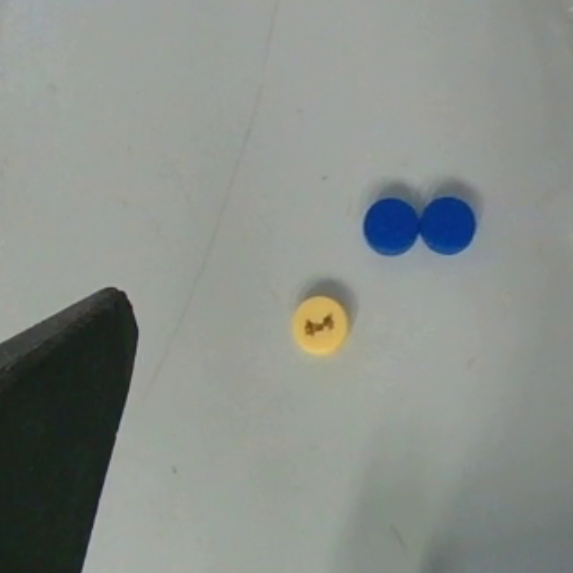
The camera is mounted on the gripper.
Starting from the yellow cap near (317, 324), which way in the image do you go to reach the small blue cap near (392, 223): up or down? up
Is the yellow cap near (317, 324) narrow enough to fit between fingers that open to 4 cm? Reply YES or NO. YES.
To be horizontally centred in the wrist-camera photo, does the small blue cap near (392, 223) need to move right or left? left
